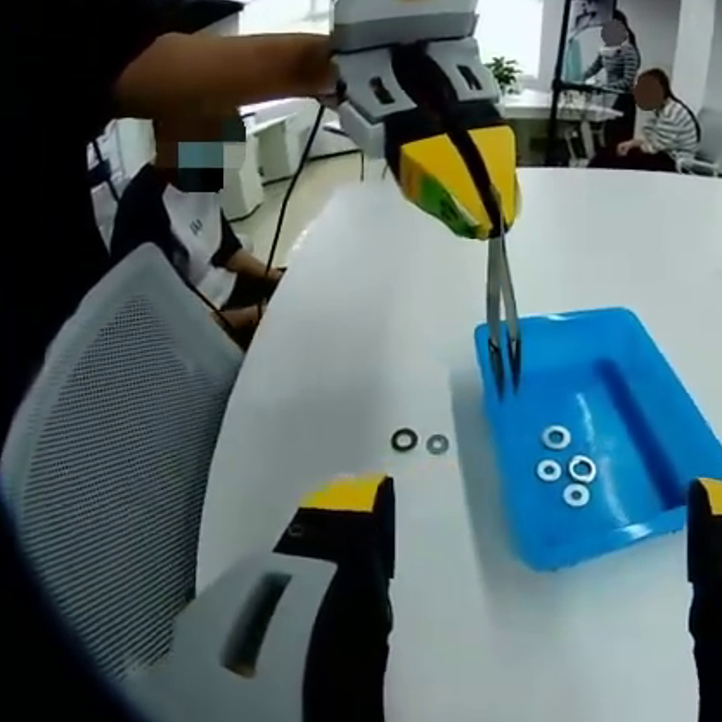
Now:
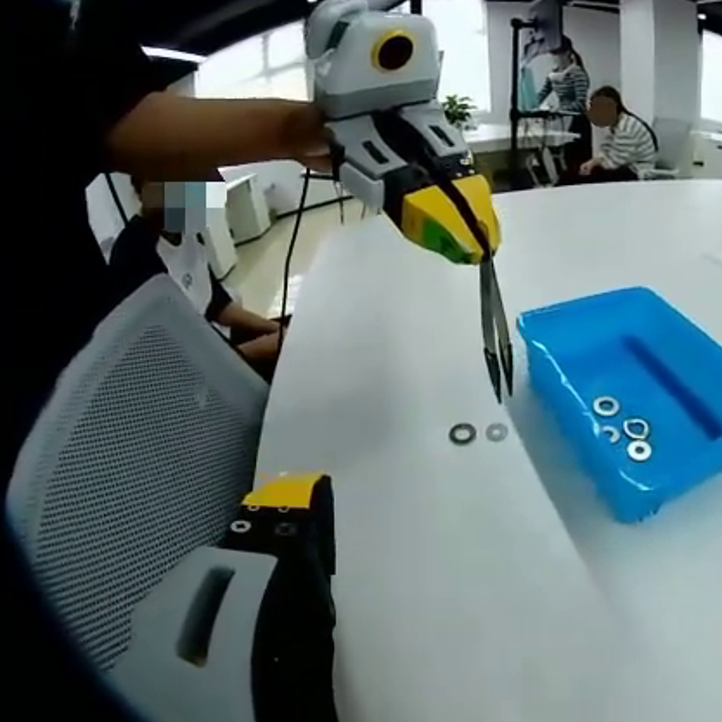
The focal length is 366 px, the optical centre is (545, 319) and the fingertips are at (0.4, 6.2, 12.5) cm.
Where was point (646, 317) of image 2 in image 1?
[624, 343]
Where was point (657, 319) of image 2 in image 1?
[633, 347]
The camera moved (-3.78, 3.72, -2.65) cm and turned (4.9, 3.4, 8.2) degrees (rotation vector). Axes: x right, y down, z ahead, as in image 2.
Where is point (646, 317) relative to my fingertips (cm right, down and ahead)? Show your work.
Match in image 1: (624, 343)
Lens distortion: small
With the camera's turn undone = (624, 343) rotated by (-4.9, -3.4, -8.2) degrees = (607, 364)
Disparity in y = 364 − 317 = 47 px
Pixels from centre = 364 − 319 = 45 px
Depth = (focal length × move down − pixels from centre × move ahead) / disparity = (366 × 3.72 − 45 × (-2.65)) / 47 = (1361.52 − (-119.25)) / 47 = 1480.77 / 47 = 31.5 cm
Right of the camera ≈ 8.9 cm
Down from the camera ≈ -0.1 cm
From the fingertips = (right, down, depth) − fingertips = (8.9, -0.1, 31.5) − (0.4, 6.2, 12.5) = (8.5, -6.3, 19.0) cm
Would the fingertips close on that exact spot? no
